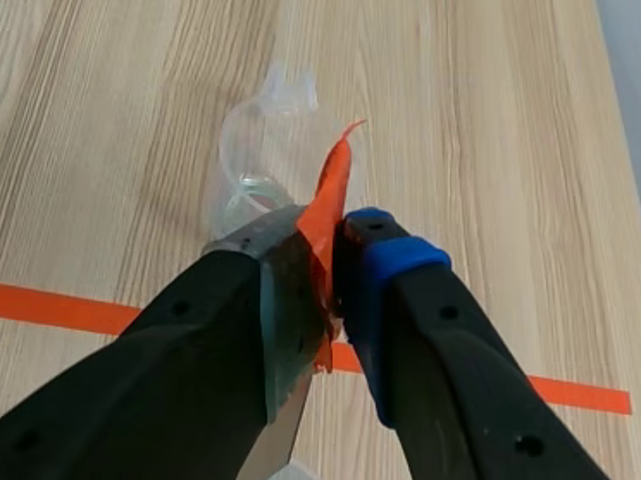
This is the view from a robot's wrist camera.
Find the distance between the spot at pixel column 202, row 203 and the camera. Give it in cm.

48.5 centimeters

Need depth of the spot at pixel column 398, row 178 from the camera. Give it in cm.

56.3 centimeters

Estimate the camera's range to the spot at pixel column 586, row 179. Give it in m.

0.648 meters

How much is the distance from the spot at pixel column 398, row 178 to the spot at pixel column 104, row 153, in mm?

230 millimeters

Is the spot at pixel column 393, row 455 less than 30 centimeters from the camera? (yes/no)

no

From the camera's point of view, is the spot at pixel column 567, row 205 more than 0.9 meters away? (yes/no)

no

